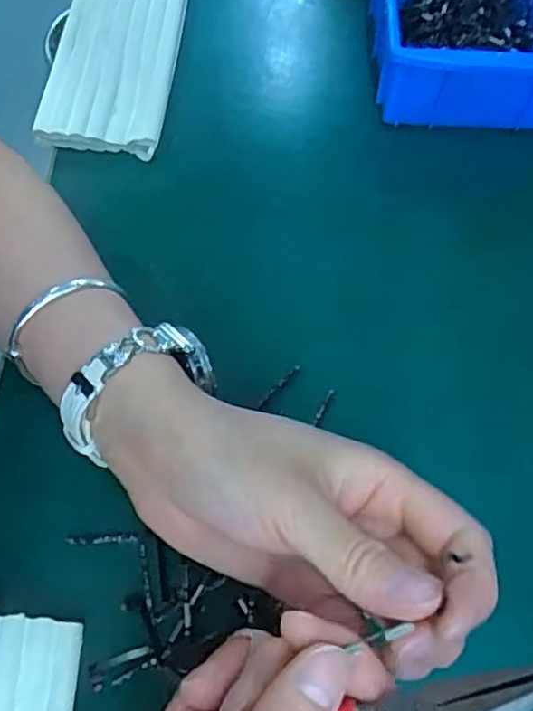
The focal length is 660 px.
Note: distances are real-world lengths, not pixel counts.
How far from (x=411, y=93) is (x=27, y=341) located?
11.11 inches

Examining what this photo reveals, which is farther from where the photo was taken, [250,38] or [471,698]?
[250,38]

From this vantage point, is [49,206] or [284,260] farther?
[284,260]

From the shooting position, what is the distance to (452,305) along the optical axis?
0.41 meters

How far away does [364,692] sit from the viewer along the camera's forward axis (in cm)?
20.1

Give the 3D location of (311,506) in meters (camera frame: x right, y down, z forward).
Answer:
(0.015, 0.049, 0.222)

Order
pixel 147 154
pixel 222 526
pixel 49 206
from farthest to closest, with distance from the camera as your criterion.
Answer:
1. pixel 147 154
2. pixel 49 206
3. pixel 222 526

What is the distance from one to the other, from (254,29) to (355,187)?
0.533 ft

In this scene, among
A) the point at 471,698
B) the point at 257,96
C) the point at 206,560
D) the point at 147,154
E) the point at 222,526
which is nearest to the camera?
the point at 471,698

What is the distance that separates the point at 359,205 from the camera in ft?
1.41

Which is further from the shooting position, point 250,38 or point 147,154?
point 250,38

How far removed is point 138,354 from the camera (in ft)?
0.88

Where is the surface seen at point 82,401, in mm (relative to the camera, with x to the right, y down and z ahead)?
(-73, 18, 265)

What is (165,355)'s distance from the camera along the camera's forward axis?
0.27 m

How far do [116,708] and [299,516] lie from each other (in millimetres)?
131

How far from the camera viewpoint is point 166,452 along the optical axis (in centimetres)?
24.0

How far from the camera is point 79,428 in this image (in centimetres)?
27.3

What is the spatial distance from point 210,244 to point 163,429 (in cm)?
20.1

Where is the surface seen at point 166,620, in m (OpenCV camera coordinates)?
(-0.043, 0.113, 0.291)

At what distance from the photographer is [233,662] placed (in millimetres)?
220

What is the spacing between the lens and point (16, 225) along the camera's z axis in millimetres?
309

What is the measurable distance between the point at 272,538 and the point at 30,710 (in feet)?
0.43
